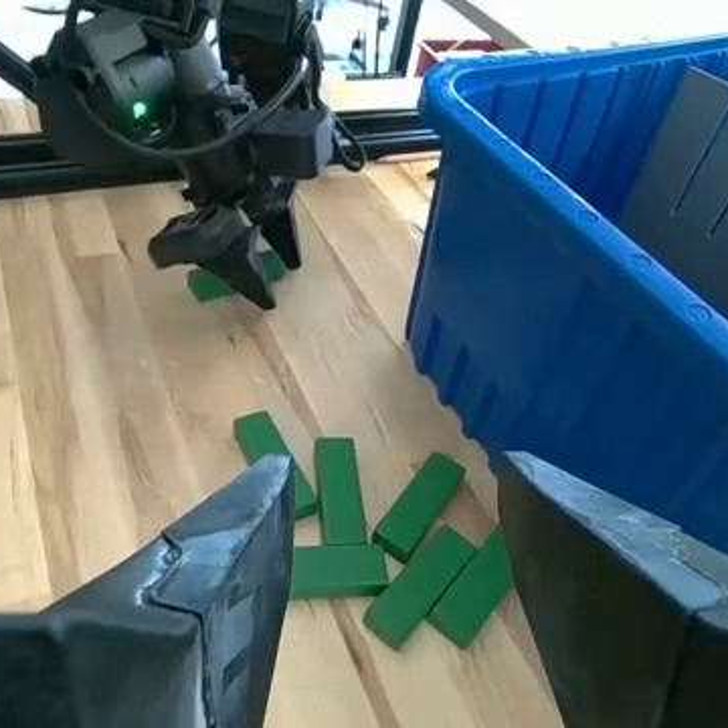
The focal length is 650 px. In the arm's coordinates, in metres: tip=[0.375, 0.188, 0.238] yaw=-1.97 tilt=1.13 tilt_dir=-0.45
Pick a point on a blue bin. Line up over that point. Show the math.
Blue bin: at (595, 373)
Where the gripper would land: below the image
Gap right in the image ≈ 0.125 m
Gap up in the image ≈ 0.151 m
Image right, in the arm's axes = (cos(yaw), sin(yaw)) = (cos(-1.97), sin(-1.97)) = (-0.389, -0.921)
Image up, in the arm's axes = (-sin(yaw), cos(yaw)) = (0.921, -0.389)
Move = gap right × image right + gap up × image up = 0.125 × (-0.389, -0.921) + 0.151 × (0.921, -0.389) = (0.090, -0.174) m
Target = tip + move = (0.375, 0.188) + (0.090, -0.174) = (0.465, 0.014) m
Length of the move = √(0.090² + (-0.174)²) = 0.196 m
Lined up before the move (within 0.02 m)? 0.196 ≥ 0.02, so no
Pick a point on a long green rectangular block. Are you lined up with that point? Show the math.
Long green rectangular block: at (334, 569)
Where the gripper would land: below the image
Gap right in the image ≈ 0.016 m
Gap up in the image ≈ 0.104 m
Image right, in the arm's axes = (cos(yaw), sin(yaw)) = (cos(-1.97), sin(-1.97)) = (-0.389, -0.921)
Image up, in the arm's axes = (-sin(yaw), cos(yaw)) = (0.921, -0.389)
Move = gap right × image right + gap up × image up = 0.016 × (-0.389, -0.921) + 0.104 × (0.921, -0.389) = (0.090, -0.055) m
Target = tip + move = (0.375, 0.188) + (0.090, -0.055) = (0.465, 0.133) m
Length of the move = √(0.090² + (-0.055)²) = 0.105 m
Lined up (within 0.02 m)? 0.105 ≥ 0.02, so no
